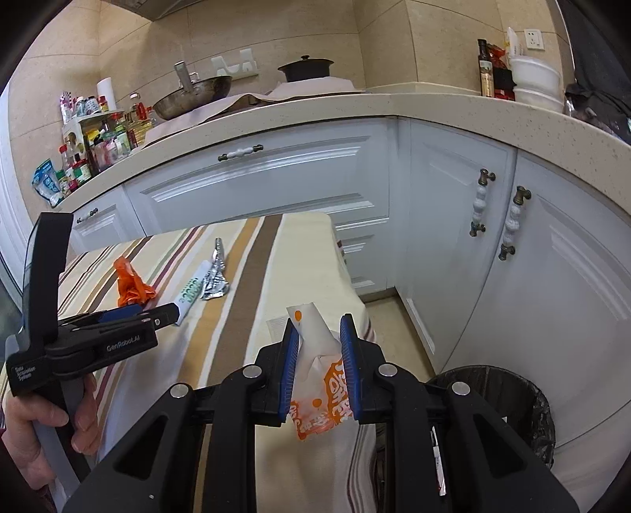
Measured from the camera, point (278,247) is 30 cm away.
Point (466,87) has a depth from the camera of 52 cm.
The camera sees point (174,293) at a depth of 25 cm.
The image puts point (335,378) at a depth of 11 cm.
